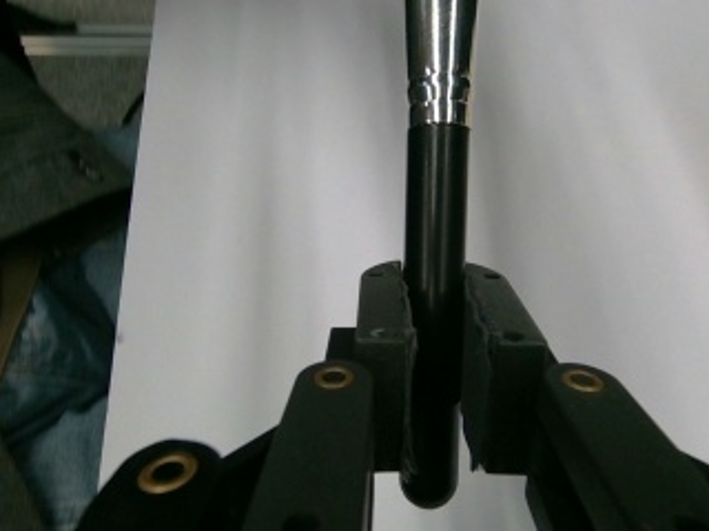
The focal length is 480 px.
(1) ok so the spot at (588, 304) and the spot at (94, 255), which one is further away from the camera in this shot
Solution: Looks like the spot at (94, 255).
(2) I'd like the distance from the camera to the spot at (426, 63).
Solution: It's roughly 3.5 in from the lens.
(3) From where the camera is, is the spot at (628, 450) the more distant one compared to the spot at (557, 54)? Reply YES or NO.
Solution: NO
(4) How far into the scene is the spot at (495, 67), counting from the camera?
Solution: The depth is 9.7 in.
